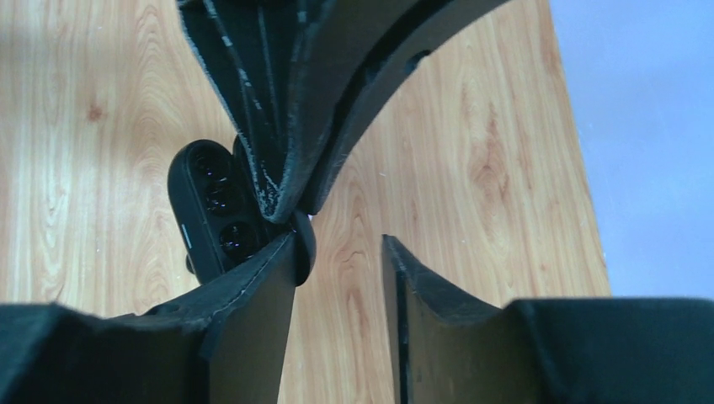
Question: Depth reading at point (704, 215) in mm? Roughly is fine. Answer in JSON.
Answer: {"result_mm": 368}

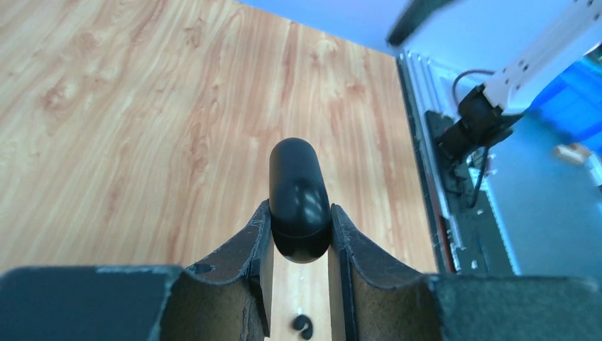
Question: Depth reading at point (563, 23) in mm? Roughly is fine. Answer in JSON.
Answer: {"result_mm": 384}

